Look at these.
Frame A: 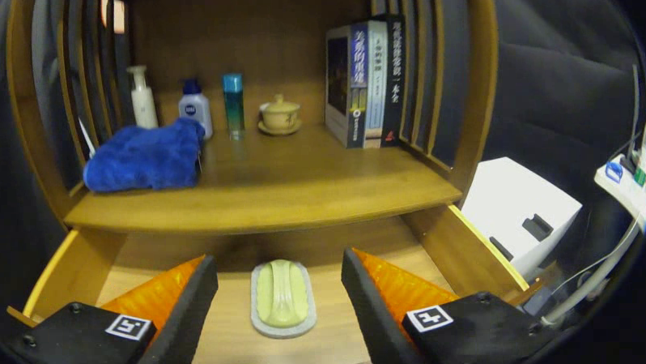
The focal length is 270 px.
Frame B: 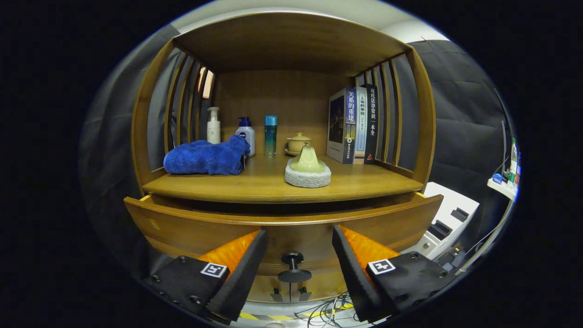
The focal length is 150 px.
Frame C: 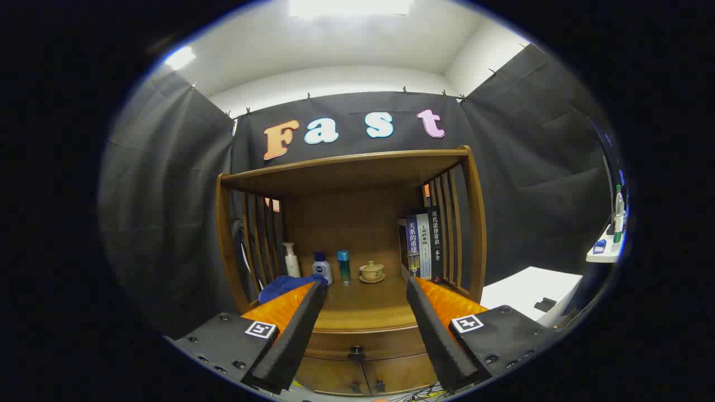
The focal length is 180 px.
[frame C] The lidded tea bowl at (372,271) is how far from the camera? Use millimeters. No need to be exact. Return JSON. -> {"answer_mm": 517}
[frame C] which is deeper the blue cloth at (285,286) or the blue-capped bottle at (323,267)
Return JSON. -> {"answer": "blue-capped bottle"}
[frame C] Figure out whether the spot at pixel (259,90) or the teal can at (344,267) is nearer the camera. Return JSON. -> {"answer": "teal can at (344,267)"}
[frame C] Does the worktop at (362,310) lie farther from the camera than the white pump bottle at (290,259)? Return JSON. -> {"answer": false}
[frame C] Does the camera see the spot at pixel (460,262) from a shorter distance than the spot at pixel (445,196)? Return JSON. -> {"answer": true}
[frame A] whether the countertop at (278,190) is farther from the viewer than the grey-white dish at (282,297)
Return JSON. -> {"answer": true}
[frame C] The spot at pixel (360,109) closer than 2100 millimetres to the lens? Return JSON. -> {"answer": true}
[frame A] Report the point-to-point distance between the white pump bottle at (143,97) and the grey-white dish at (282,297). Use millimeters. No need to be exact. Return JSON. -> {"answer_mm": 421}
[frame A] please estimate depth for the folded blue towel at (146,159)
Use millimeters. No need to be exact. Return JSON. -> {"answer_mm": 260}
